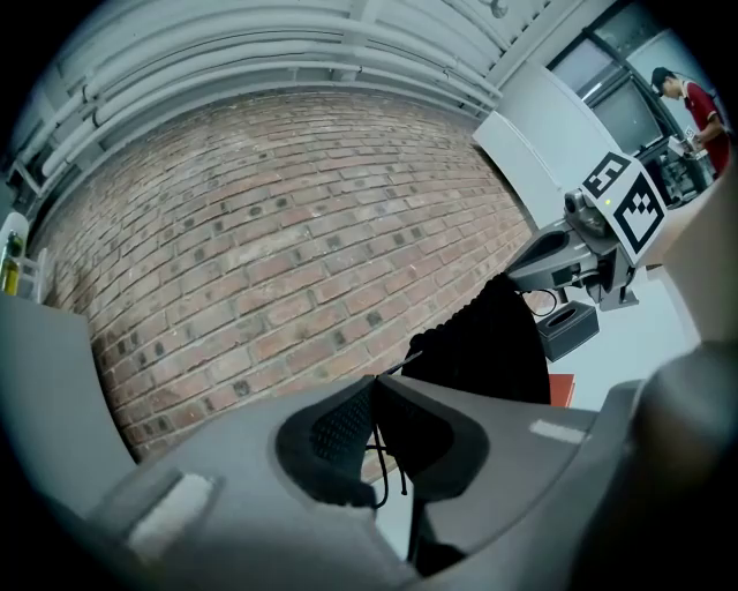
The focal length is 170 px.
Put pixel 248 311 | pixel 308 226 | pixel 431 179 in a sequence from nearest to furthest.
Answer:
1. pixel 248 311
2. pixel 308 226
3. pixel 431 179

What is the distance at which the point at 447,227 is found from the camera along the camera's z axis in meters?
0.618

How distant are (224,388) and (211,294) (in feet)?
0.721

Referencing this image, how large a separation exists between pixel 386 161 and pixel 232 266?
0.664m

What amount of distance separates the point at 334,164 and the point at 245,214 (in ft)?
1.127

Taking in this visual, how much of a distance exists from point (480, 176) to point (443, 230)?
0.678 m

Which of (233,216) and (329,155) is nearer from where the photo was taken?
(233,216)

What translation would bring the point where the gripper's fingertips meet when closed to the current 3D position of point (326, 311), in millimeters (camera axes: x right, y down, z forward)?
(-115, -8, 302)

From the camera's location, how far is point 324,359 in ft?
1.266

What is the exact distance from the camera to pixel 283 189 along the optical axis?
44.2cm

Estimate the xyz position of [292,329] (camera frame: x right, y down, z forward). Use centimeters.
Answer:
(-18.3, 8.6, 37.8)

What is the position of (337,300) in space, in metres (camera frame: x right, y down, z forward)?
(-0.085, 0.021, 0.426)

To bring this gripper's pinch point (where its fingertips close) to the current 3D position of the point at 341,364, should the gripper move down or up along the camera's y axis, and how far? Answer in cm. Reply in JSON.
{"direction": "down", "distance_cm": 11.8}

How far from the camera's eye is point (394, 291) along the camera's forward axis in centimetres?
48.2

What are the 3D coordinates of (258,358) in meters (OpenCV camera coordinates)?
(-0.253, 0.149, 0.339)

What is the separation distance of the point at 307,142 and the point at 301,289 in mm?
567

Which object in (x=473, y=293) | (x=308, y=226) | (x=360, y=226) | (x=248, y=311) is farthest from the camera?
(x=473, y=293)

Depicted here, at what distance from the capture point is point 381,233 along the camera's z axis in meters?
0.512

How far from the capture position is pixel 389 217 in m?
0.537

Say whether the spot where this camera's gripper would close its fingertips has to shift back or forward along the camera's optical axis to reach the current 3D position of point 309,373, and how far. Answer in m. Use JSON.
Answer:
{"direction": "forward", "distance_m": 0.258}

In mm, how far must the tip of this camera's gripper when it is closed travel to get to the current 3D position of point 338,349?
315

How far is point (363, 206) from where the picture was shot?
0.516 metres

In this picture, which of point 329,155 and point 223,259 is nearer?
point 223,259

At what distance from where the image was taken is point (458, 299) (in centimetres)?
55.2

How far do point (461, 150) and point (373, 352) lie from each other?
1.309m

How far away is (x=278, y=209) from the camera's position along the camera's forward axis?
427mm
